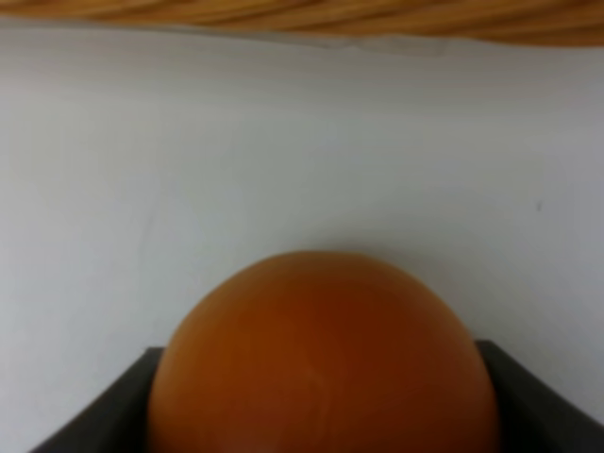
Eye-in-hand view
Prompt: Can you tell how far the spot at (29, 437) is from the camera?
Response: 8.5 cm

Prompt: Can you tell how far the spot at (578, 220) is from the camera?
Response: 13.2 cm

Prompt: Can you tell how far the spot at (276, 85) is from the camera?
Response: 13.9 cm

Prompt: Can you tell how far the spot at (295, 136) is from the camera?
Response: 13.8 cm

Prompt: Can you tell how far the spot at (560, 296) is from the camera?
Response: 13.0 cm

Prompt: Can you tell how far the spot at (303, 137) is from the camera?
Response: 13.7 cm

